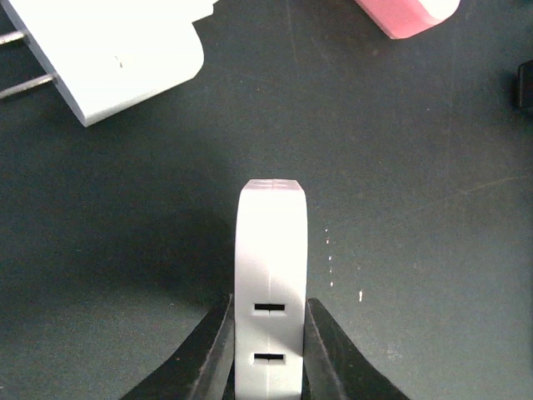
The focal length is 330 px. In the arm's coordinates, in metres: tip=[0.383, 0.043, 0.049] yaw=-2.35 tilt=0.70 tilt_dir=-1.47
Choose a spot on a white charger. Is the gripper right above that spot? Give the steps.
White charger: at (108, 50)
Going straight down, the gripper lands at: (269, 315)
Error right in the picture ≈ -0.045 m
Error up in the picture ≈ 0.075 m
Picture right, in the arm's axes = (cos(yaw), sin(yaw)) = (cos(-2.35), sin(-2.35)) = (-0.703, -0.711)
Picture up, in the arm's axes = (-sin(yaw), cos(yaw)) = (0.711, -0.703)
Move = error right * picture right + error up * picture up = -0.045 * (-0.703, -0.711) + 0.075 * (0.711, -0.703) = (0.085, -0.021) m
New position = tip + move = (0.383, 0.043) + (0.085, -0.021) = (0.468, 0.022) m
Distance to move = sqrt(0.085^2 + (-0.021)^2) = 0.088 m
Lined up (within 0.02 m)? 0.088 >= 0.02, so no
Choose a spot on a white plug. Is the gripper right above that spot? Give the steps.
White plug: at (268, 250)
Going straight down, the gripper lands at: (269, 315)
Error right in the picture ≈ -0.009 m
Error up in the picture ≈ 0.021 m
Picture right, in the arm's axes = (cos(yaw), sin(yaw)) = (cos(-2.35), sin(-2.35)) = (-0.703, -0.711)
Picture up, in the arm's axes = (-sin(yaw), cos(yaw)) = (0.711, -0.703)
Move = error right * picture right + error up * picture up = -0.009 * (-0.703, -0.711) + 0.021 * (0.711, -0.703) = (0.021, -0.008) m
New position = tip + move = (0.383, 0.043) + (0.021, -0.008) = (0.404, 0.035) m
Distance to move = sqrt(0.021^2 + (-0.008)^2) = 0.022 m
Lined up (within 0.02 m)? 0.022 >= 0.02, so no
